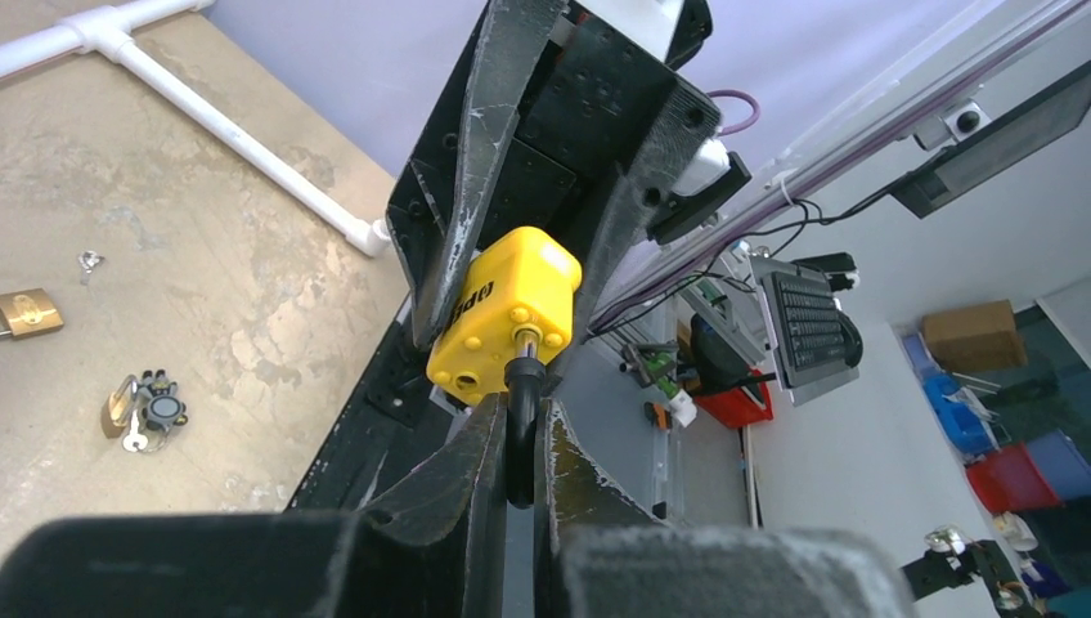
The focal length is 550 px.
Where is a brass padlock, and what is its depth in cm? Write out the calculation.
Position in the image: (28, 309)
Endpoints: (24, 291), (32, 336)
Span in pixels = √((32 − 24)² + (336 − 291)²) = 46 px
Real span ≈ 3.8 cm
Distance from the camera = focal length × real span ÷ span in pixels = 550 × 3.8 ÷ 46 = 45.4 cm
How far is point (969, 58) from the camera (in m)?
0.64
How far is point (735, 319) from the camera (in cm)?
147.9
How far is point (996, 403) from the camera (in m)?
2.72
